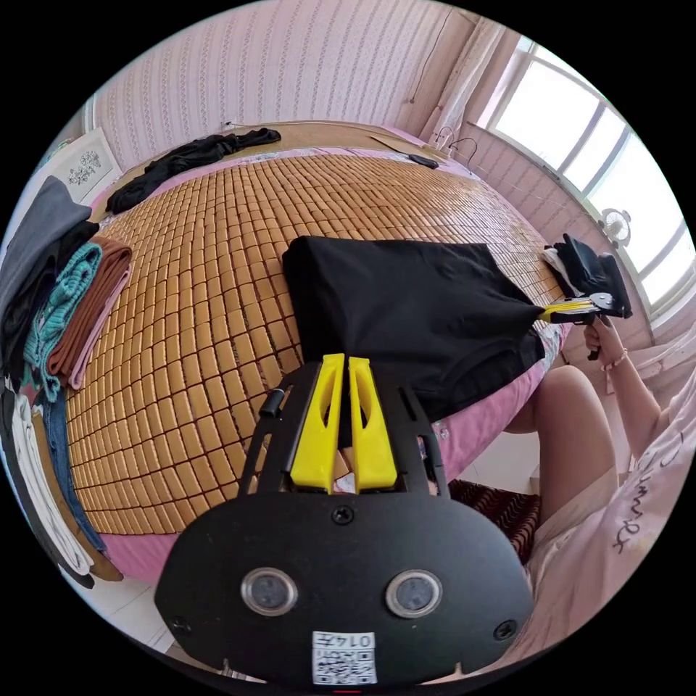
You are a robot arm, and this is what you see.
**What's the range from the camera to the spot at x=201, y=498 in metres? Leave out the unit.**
0.176

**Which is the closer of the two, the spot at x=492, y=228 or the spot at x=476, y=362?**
spot at x=476, y=362

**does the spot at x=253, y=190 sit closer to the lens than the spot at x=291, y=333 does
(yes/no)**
no

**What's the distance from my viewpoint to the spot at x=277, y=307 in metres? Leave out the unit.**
0.288

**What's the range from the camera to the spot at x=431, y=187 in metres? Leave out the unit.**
0.603

